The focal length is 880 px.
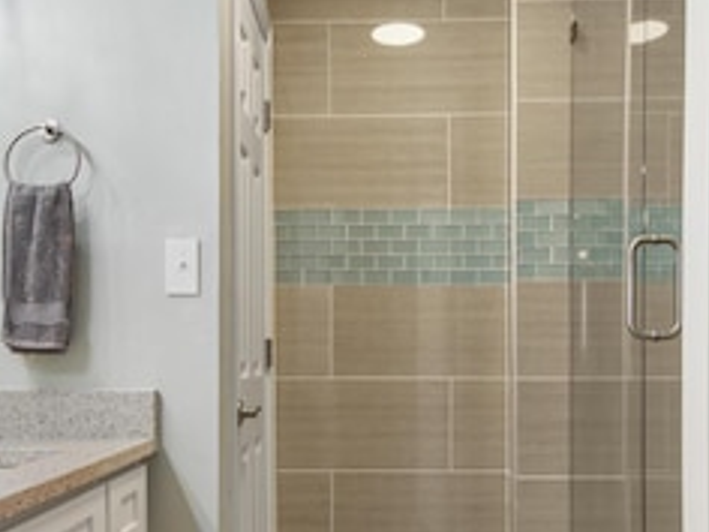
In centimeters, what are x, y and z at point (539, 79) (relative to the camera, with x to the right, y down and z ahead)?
(56, -56, 284)

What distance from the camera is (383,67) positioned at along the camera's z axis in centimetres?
295

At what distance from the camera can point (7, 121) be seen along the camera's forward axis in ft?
6.20

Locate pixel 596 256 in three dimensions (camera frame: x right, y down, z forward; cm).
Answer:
(68, -2, 259)

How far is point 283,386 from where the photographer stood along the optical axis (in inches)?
111

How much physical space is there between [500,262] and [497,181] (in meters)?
0.26

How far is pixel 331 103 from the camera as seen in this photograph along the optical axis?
2933 millimetres

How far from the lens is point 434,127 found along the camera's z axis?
2941mm

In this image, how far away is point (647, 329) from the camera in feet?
7.18

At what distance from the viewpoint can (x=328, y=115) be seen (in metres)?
2.93

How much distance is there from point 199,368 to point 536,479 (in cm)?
131

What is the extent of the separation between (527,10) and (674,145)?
1019mm

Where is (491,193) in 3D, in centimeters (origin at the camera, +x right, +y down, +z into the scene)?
(43, -22, 294)

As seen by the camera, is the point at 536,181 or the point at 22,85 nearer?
the point at 22,85

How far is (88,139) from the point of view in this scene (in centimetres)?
189

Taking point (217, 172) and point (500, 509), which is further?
point (500, 509)

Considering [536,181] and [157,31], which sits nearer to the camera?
[157,31]

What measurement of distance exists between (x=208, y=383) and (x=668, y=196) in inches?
44.2

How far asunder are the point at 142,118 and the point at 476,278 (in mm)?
1358

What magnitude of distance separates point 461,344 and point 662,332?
85 cm

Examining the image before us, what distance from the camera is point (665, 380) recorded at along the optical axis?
2.10m
